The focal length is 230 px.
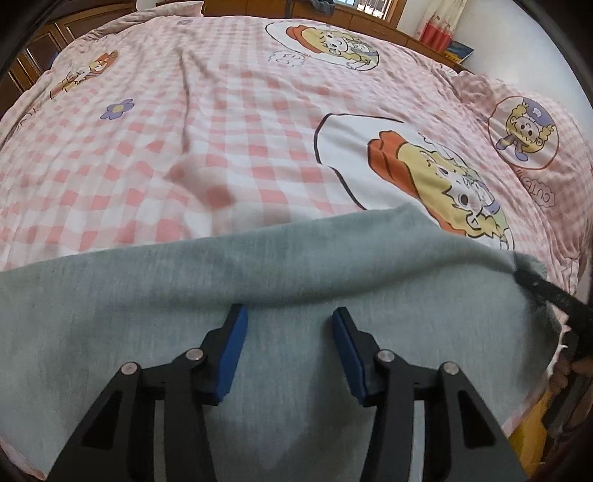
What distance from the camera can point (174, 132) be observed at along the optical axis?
0.185 m

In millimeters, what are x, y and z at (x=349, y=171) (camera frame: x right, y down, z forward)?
(56, -74, 192)

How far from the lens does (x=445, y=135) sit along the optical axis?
32.8cm

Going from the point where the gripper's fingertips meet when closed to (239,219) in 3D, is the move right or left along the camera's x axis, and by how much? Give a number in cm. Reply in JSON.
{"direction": "left", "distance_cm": 2.9}

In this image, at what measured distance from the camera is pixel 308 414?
0.091 meters

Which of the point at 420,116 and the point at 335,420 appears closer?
the point at 335,420

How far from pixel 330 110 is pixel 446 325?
275 millimetres

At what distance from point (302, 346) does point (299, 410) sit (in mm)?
34

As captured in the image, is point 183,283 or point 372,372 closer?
point 372,372

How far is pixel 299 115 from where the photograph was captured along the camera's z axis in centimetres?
23.2

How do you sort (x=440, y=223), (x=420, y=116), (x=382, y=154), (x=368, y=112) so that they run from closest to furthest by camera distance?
(x=440, y=223) → (x=382, y=154) → (x=368, y=112) → (x=420, y=116)

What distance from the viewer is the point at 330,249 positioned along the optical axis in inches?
4.73

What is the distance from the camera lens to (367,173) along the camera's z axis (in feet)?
0.657

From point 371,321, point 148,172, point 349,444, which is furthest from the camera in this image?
point 148,172

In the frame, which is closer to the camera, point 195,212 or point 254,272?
point 254,272

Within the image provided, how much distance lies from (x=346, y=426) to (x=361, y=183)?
0.181m

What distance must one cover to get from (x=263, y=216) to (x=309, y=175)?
0.065 meters

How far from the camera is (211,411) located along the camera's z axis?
0.084 m

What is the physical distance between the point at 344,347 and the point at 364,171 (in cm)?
17.0

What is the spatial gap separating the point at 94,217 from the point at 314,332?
17.1 cm

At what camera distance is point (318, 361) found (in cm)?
10.6

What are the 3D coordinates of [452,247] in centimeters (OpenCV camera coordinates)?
(11.6, -0.4, 12.9)

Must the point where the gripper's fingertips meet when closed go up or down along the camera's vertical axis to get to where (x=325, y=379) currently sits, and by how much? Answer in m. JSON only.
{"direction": "down", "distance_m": 0.029}

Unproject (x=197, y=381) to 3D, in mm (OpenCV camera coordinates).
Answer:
(-31, 44, 65)

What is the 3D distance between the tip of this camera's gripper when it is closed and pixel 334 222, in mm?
61

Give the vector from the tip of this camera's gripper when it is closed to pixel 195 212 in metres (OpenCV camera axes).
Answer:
(-0.059, -0.062, 0.007)

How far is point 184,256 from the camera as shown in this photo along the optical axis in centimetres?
10.6
